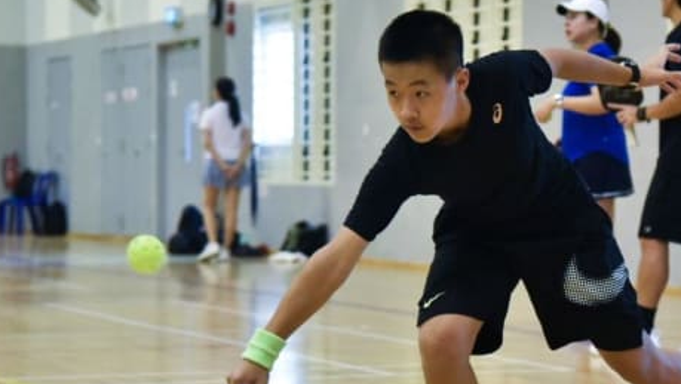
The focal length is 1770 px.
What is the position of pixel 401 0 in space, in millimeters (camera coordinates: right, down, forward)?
(561, -1761, 16300)

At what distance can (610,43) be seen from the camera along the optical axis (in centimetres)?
881

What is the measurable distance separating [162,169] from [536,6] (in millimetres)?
8280

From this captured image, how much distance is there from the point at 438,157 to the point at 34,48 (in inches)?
866

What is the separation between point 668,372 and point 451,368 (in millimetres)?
551

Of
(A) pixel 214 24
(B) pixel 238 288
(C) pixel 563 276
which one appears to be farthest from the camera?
(A) pixel 214 24

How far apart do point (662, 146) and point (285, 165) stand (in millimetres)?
10864

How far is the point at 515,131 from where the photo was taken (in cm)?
408

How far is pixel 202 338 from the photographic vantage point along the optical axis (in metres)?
9.09

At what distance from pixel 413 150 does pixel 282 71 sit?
14.8 m

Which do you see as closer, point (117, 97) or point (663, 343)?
point (663, 343)

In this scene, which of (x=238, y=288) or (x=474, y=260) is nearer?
(x=474, y=260)

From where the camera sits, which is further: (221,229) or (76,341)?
(221,229)

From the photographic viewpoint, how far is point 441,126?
12.8ft

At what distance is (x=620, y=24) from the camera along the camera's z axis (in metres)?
13.2

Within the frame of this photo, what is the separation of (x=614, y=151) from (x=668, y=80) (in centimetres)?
392

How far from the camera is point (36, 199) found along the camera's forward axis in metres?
24.8

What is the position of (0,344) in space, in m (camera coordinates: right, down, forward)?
(-1.70, 0.77, 8.89)

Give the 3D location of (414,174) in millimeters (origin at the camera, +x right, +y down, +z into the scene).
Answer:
(170, -41, 4054)

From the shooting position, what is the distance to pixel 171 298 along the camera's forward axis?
11848 millimetres

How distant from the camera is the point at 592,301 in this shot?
13.5 ft

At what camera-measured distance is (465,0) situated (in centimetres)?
1546

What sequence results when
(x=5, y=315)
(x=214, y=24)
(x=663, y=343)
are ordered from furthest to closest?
(x=214, y=24) > (x=5, y=315) > (x=663, y=343)
